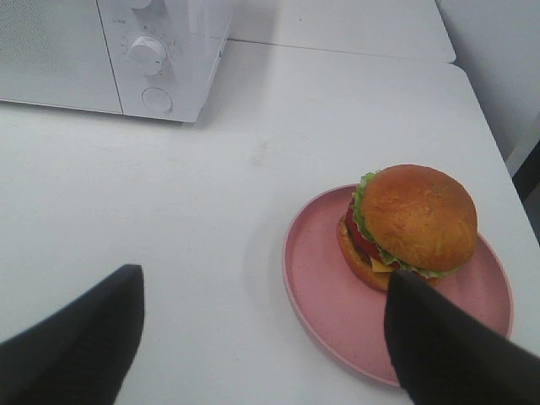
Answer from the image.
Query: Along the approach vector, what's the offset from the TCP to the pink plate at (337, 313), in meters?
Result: 0.202 m.
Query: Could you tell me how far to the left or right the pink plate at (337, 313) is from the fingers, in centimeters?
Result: Right: 6.3 cm.
